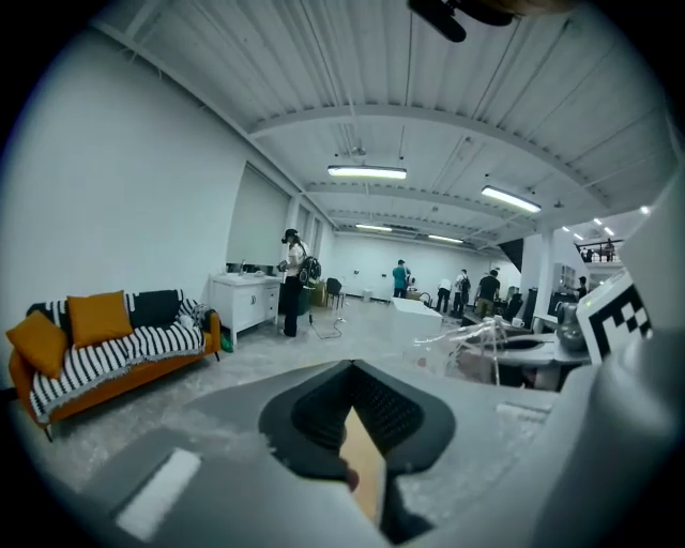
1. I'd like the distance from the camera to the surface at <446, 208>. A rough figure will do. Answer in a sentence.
The depth of the surface at <446, 208> is 10 feet.
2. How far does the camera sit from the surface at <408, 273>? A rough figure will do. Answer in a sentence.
Along the camera's viewing axis, the surface at <408, 273> is 15 feet out.
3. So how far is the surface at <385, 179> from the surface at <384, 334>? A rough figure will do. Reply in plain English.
Straight-line distance, the surface at <385, 179> to the surface at <384, 334>: 9 feet.
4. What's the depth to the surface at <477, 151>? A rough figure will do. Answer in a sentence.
Seen from the camera, the surface at <477, 151> lies at a depth of 5 feet.
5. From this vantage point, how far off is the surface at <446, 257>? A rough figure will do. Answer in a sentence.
The picture puts the surface at <446, 257> at a depth of 15 feet.
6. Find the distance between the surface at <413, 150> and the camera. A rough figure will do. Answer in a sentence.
The distance between the lens and the surface at <413, 150> is 6 feet.
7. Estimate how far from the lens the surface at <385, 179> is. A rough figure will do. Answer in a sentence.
The distance from the camera to the surface at <385, 179> is 9 feet.
